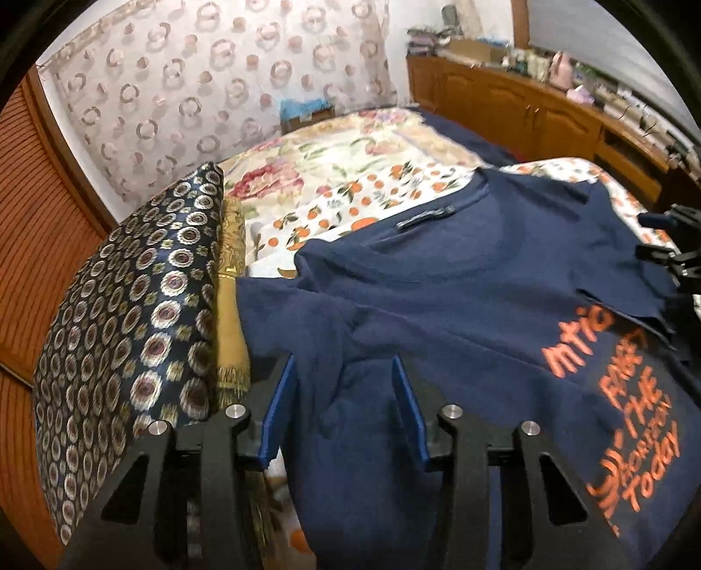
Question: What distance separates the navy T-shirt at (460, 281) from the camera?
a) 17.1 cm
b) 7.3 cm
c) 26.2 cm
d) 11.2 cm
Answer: a) 17.1 cm

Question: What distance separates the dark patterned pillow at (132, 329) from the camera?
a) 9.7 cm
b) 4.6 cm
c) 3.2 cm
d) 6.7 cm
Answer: a) 9.7 cm

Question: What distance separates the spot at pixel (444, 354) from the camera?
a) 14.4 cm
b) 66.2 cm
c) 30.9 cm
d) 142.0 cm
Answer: a) 14.4 cm

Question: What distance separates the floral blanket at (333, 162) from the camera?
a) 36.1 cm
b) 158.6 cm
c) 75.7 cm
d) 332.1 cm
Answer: c) 75.7 cm

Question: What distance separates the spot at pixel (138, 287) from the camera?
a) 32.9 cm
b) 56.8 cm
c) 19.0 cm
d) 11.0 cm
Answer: d) 11.0 cm

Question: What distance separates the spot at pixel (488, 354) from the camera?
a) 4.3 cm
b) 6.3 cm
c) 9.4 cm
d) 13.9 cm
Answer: d) 13.9 cm

